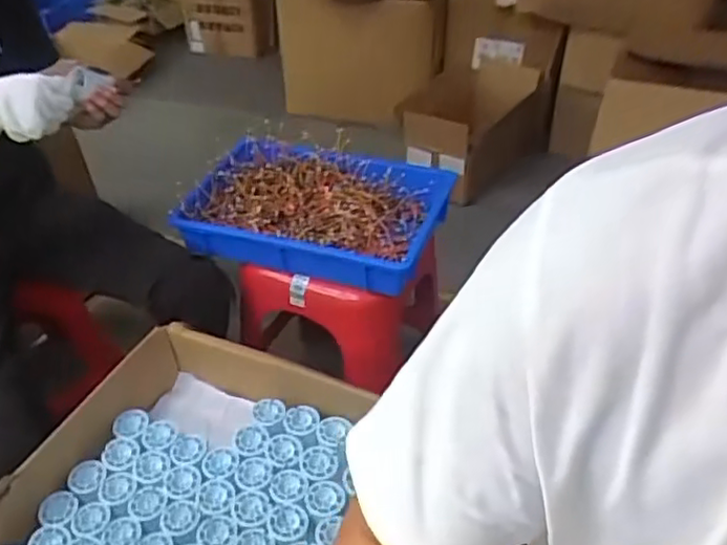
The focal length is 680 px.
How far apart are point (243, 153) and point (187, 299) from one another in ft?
1.141

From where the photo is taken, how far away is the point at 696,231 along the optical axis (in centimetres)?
24.0

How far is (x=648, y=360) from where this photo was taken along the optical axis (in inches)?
10.00

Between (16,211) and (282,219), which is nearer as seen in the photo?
(16,211)

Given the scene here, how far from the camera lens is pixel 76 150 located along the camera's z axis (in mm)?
1592

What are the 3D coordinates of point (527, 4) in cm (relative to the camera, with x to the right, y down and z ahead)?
(50.1, -83.3, 221.9)

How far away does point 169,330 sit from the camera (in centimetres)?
109.0

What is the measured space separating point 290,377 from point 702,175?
32.69 inches

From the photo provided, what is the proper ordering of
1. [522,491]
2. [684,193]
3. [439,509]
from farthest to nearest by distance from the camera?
[439,509], [522,491], [684,193]

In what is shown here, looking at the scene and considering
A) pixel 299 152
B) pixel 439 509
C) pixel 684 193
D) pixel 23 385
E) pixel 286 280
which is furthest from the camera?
pixel 299 152

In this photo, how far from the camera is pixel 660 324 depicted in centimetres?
24.8

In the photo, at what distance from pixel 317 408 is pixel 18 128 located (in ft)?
1.980

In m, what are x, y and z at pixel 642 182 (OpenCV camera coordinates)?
(0.098, -0.032, 0.255)

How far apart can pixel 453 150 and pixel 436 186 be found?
1.103 metres

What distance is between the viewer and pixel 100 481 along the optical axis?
968 millimetres

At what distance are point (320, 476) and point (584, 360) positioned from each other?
766 millimetres

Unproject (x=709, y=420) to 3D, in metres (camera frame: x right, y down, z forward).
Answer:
(0.121, 0.053, 0.251)

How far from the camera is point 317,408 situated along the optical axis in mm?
1052

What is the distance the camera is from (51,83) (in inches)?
36.00

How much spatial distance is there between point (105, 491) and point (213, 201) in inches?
22.07

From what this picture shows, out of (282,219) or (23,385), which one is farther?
(282,219)

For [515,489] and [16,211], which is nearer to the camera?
[515,489]

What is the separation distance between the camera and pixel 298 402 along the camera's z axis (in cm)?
106.0
